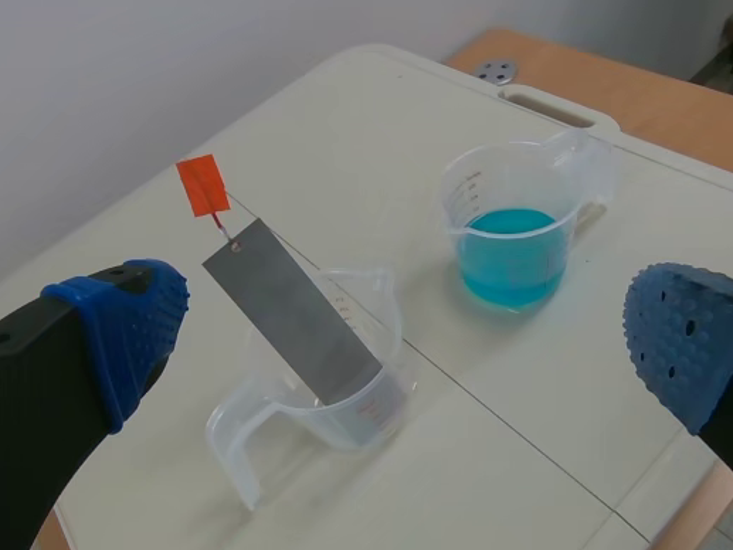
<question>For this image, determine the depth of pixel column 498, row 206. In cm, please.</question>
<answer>42.3 cm</answer>
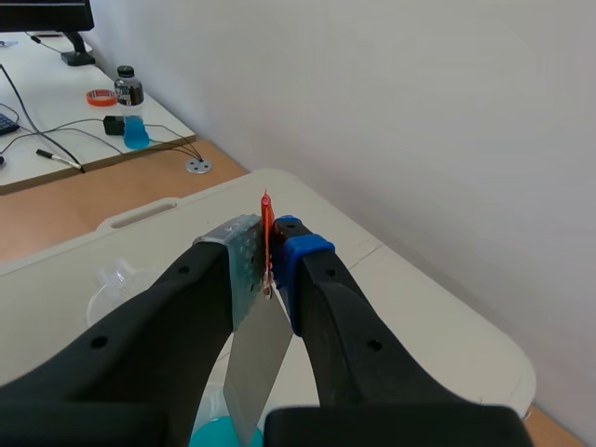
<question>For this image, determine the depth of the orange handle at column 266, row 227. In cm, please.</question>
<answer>12.7 cm</answer>
